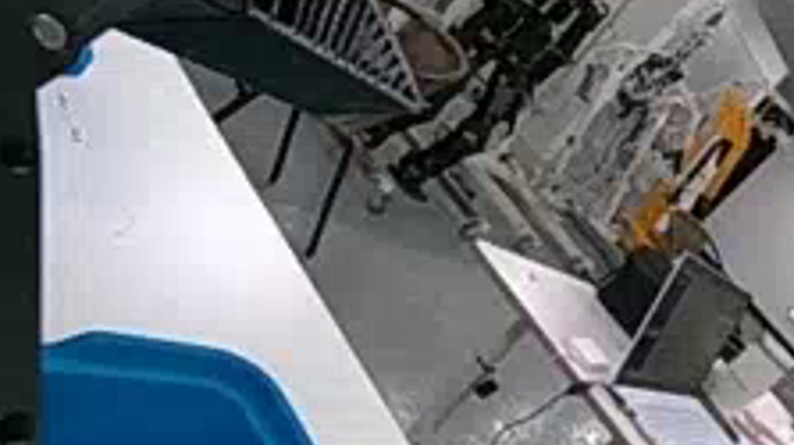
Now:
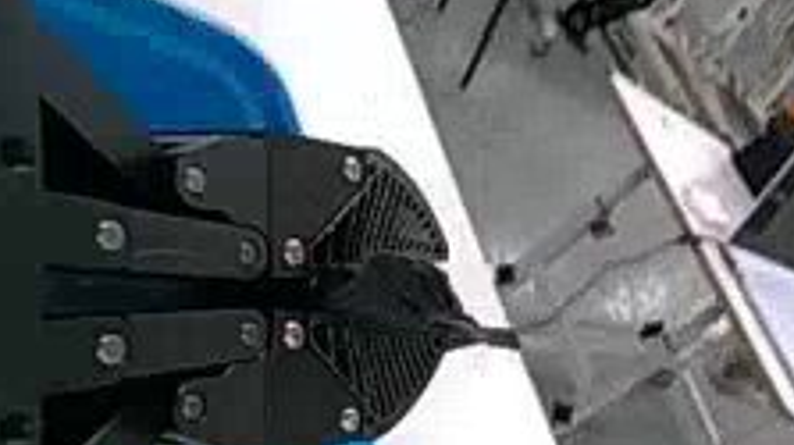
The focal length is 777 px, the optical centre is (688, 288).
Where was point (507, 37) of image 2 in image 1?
[345, 201]
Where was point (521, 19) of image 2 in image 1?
[356, 180]
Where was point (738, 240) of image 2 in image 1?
[622, 379]
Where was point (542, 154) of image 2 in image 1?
[399, 310]
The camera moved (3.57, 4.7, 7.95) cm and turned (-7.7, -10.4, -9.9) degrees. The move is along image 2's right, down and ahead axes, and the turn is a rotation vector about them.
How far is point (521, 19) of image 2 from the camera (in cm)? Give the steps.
Same point in image 1: (356, 180)
Lens distortion: small
With the camera's turn undone = (356, 180) rotated by (7.7, 10.4, 9.9) degrees = (535, 37)
Parallax in y = 37 - 19 = 18 px
Pixels from centre = 37 - 288 = -251 px
Depth = (focal length * move down - pixels from centre * move ahead) / parallax = (777 * 4.7 - (-251) * 7.95) / 18 = (3651.9 - (-1995.45)) / 18 = 5647.35 / 18 = 313.7 cm
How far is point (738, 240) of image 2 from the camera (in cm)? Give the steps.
Same point in image 1: (622, 379)
Lens distortion: small
With the camera's turn undone = (622, 379) rotated by (7.7, 10.4, 9.9) degrees = (757, 274)
Parallax in y = 274 - 240 = 34 px
Pixels from centre = 274 - 288 = -14 px
Depth = (focal length * move down - pixels from centre * move ahead) / parallax = (777 * 4.7 - (-14) * 7.95) / 34 = (3651.9 - (-111.3)) / 34 = 3763.2 / 34 = 110.7 cm
